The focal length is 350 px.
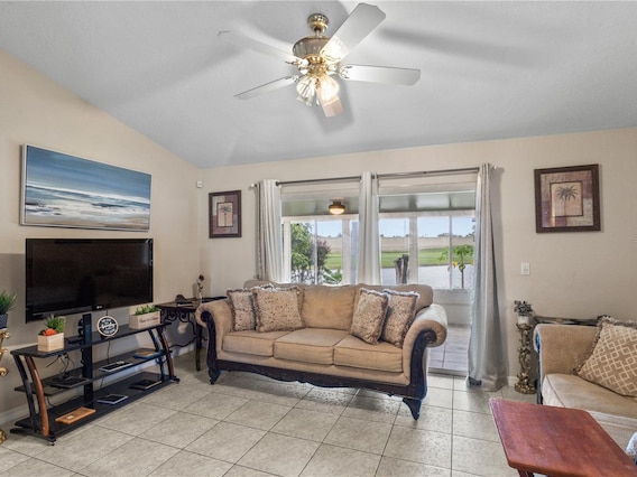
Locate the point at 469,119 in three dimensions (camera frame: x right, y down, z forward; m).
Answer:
(1.37, -1.09, 3.17)

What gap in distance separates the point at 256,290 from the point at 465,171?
2.47 meters

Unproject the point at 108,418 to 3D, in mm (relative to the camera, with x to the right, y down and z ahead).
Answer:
(-1700, 1453, 2768)

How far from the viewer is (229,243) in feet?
15.0

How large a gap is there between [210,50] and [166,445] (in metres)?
2.81

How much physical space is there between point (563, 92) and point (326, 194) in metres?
2.38

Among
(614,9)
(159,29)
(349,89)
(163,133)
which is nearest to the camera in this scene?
(614,9)

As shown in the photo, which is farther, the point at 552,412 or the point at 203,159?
the point at 203,159

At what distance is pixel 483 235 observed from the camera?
336cm

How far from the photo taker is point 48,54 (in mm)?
2626

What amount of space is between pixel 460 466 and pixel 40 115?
411 centimetres

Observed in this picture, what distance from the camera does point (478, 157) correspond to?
353cm

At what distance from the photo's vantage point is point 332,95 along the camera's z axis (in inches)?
87.1

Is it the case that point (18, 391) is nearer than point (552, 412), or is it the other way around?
point (552, 412)

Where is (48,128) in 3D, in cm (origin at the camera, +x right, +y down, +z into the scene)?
(-233, -95, 295)

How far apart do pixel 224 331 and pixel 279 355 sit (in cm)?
66

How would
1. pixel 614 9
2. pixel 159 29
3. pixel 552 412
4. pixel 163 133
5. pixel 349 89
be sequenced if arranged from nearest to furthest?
pixel 552 412 < pixel 614 9 < pixel 159 29 < pixel 349 89 < pixel 163 133

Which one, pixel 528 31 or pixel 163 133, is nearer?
pixel 528 31

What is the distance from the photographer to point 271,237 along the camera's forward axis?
4.21 meters

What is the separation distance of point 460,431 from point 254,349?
1799 millimetres

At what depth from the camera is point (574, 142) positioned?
3.24m

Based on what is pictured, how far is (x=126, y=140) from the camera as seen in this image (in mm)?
3642

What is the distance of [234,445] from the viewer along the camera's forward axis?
7.84ft
